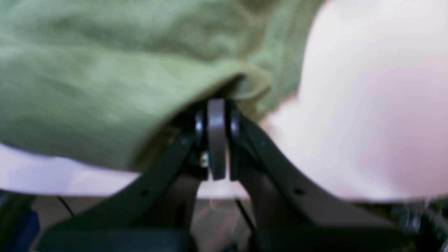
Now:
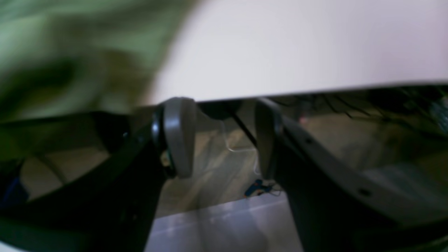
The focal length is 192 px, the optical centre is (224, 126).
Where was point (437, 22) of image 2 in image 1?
[381, 163]
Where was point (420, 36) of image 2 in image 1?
[370, 170]
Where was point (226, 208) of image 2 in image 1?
out of view
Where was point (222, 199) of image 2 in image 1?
out of view
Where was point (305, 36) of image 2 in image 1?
[300, 166]
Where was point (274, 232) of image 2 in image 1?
out of view
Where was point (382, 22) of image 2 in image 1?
[346, 162]
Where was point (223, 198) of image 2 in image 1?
out of view
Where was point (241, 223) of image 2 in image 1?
out of view
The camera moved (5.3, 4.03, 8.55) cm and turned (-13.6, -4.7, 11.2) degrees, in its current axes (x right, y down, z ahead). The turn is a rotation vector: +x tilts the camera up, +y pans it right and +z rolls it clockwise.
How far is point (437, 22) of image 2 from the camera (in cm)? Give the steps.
In image 1: (381, 163)
Lens distortion: too large to triangulate
Estimated depth ≈ 17.6 cm
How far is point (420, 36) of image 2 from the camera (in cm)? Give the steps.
In image 1: (370, 170)
Lens distortion: too large to triangulate
Estimated depth ≈ 17.8 cm
